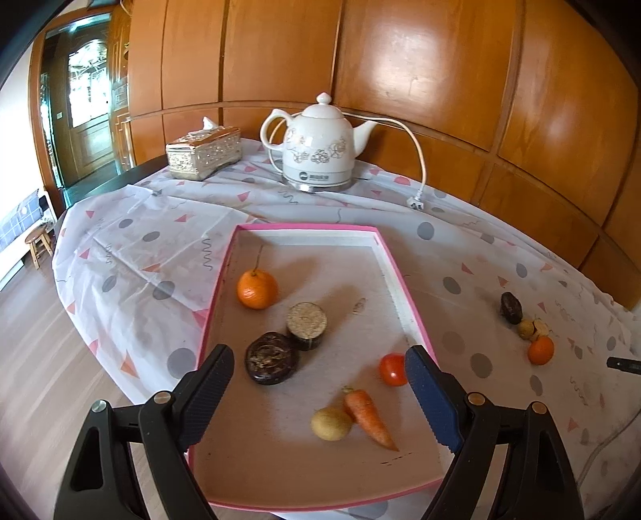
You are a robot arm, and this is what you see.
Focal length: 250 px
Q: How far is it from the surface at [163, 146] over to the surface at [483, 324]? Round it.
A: Roughly 1.24 m
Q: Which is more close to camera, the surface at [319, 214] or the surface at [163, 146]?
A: The surface at [319, 214]
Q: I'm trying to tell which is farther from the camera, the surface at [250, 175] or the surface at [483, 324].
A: The surface at [250, 175]
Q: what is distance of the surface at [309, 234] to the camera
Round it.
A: Roughly 0.32 m
